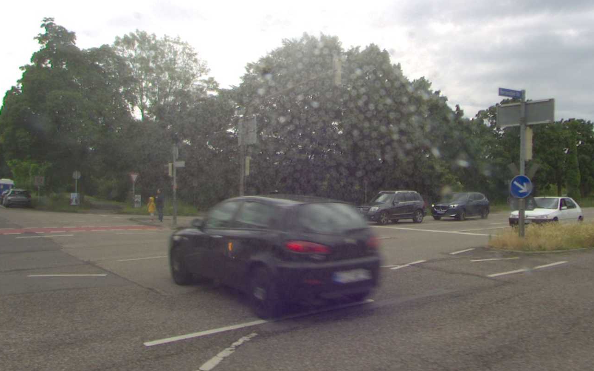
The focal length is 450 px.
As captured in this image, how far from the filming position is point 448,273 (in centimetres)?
843

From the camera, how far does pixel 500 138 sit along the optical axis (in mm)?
57773

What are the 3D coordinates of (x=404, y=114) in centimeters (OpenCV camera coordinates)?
(981, -623, 4061)

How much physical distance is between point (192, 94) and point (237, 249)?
3690 centimetres

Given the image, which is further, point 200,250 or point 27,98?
point 27,98

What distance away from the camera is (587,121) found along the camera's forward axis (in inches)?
2642

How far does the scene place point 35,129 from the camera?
39.2 m

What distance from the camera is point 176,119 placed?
36.5 metres

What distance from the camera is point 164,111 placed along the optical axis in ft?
124

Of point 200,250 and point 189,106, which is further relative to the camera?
point 189,106

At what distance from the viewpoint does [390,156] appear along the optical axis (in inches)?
1467

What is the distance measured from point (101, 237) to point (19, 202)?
99.2ft

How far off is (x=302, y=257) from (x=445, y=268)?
504cm

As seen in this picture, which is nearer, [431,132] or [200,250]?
[200,250]

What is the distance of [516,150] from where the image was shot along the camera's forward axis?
52.4m

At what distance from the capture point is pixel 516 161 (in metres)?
52.7

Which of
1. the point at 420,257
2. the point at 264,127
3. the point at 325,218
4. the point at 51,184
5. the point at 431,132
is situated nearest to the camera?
the point at 325,218

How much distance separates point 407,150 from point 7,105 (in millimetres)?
31738

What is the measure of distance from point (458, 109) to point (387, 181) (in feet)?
31.8

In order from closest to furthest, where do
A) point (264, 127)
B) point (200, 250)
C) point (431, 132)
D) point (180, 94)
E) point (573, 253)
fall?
point (200, 250), point (573, 253), point (264, 127), point (180, 94), point (431, 132)

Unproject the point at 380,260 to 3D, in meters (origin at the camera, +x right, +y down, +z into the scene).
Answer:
(0.93, 0.81, 5.02)

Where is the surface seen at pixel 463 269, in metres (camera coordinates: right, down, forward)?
(3.29, 1.60, 8.75)

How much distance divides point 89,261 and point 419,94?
37389 millimetres
